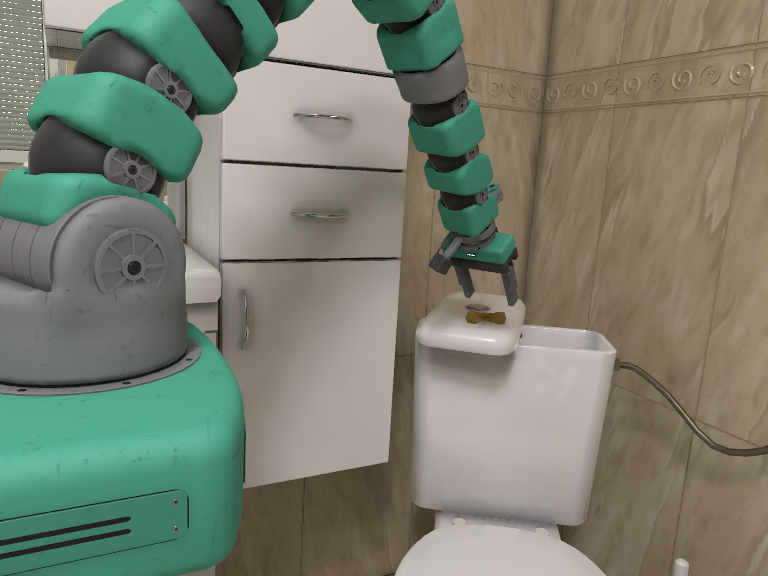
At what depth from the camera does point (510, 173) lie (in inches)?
60.70

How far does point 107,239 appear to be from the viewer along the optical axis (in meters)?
0.429

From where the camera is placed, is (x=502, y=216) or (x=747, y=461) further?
(x=502, y=216)

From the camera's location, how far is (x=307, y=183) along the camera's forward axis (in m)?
0.986

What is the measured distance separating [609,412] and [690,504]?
249 millimetres

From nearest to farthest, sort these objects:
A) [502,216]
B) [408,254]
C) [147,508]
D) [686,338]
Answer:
[147,508] → [686,338] → [408,254] → [502,216]

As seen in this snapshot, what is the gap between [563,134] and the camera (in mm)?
1487

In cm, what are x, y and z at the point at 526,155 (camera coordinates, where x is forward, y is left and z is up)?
(155.3, -36.2, 33.6)

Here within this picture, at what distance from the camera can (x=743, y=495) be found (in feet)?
3.661

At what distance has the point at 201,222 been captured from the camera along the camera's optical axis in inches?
42.44

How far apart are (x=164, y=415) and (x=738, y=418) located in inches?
42.55

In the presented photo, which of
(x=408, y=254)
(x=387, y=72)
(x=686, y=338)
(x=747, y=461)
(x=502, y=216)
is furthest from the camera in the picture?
(x=502, y=216)

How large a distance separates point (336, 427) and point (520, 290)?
73.8cm

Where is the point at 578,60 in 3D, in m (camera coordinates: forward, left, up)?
(1.435, -0.456, 0.534)

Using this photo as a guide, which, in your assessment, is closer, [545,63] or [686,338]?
[686,338]

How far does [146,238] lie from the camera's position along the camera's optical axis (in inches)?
17.81

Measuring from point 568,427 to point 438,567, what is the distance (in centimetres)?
35.7

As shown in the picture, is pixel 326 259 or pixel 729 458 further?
pixel 729 458

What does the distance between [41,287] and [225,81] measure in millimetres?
221

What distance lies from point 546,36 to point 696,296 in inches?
29.28

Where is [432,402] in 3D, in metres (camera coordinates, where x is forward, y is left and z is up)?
(1.155, -0.092, -0.216)

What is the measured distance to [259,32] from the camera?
1.759 ft

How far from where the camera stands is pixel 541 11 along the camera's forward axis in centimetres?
148.9
